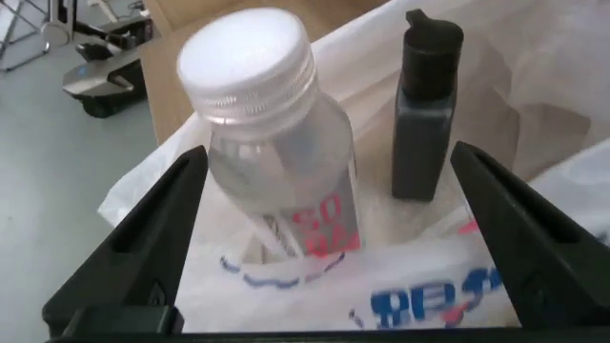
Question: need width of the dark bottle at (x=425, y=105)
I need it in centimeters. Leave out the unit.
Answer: 3.4

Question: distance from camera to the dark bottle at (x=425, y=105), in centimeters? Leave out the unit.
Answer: 18.9

